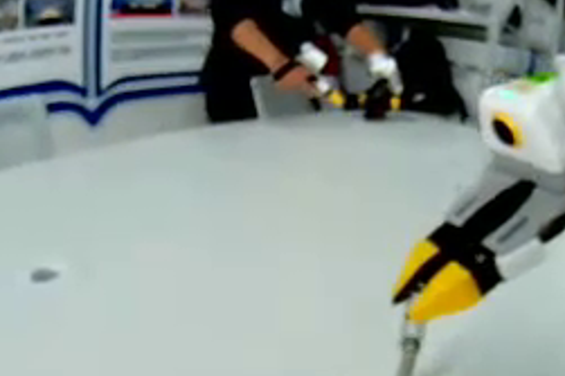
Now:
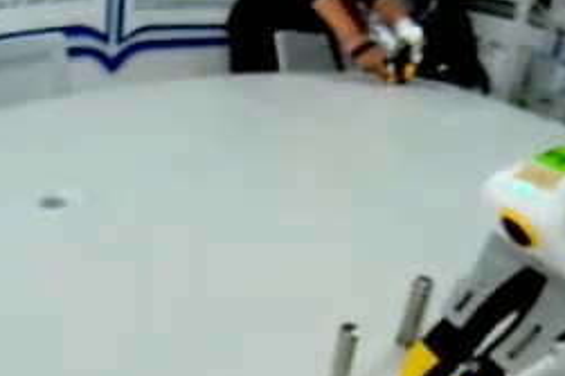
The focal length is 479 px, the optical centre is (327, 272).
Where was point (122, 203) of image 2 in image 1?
[110, 272]
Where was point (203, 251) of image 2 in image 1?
[192, 317]
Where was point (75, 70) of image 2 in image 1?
[56, 129]
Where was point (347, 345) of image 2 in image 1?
out of view
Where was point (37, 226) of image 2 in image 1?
[27, 300]
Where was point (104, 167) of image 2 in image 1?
[90, 234]
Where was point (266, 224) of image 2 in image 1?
[252, 284]
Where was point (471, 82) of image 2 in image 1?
[449, 109]
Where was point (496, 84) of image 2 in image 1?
[473, 109]
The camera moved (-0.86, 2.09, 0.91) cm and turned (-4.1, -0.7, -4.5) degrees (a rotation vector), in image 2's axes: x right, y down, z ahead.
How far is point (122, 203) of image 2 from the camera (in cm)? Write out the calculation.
Match in image 1: (110, 272)
Lens distortion: too large to triangulate
Estimated depth ≈ 49.3 cm
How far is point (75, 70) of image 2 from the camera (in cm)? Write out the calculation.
Match in image 1: (56, 129)
Lens distortion: too large to triangulate
Estimated depth ≈ 187.1 cm
